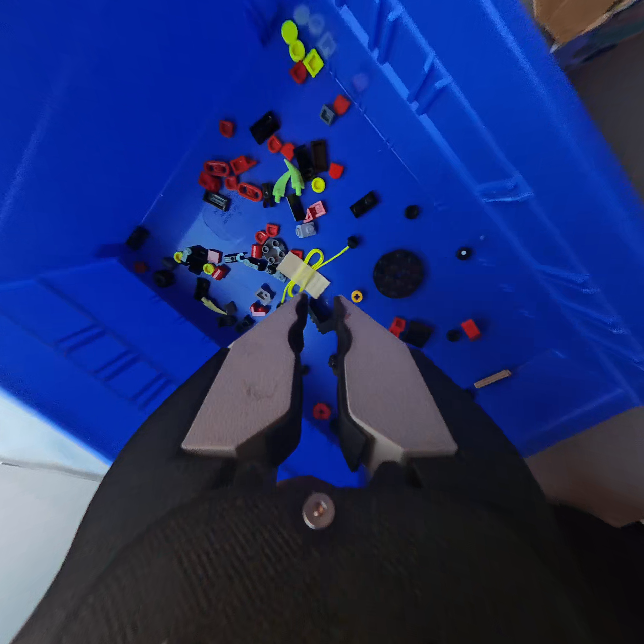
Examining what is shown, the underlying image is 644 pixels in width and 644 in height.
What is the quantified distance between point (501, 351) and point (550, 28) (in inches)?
6.83

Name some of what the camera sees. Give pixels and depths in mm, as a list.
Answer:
- blue bin (104, 139): 123 mm
- black round plate (398, 273): 176 mm

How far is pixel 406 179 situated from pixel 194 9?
12.1cm

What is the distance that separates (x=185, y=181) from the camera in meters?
0.17

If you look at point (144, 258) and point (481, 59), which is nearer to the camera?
point (481, 59)

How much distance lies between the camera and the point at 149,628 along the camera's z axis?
0.04 metres

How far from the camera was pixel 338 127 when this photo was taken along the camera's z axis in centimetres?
15.4

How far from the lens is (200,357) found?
0.19 m

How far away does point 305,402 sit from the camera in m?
0.23

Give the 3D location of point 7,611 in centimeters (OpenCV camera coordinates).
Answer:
(-55.9, 51.5, 48.0)

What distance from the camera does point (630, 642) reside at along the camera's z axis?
21.2 centimetres

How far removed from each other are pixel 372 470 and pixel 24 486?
1.508 ft

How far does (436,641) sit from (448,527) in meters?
0.01

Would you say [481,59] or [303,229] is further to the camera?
[303,229]

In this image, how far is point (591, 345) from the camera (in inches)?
5.44

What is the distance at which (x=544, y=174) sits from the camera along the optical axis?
81mm

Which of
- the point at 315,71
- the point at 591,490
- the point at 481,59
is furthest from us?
the point at 591,490

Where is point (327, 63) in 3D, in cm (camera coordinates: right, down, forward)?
(0.3, -13.5, 14.2)
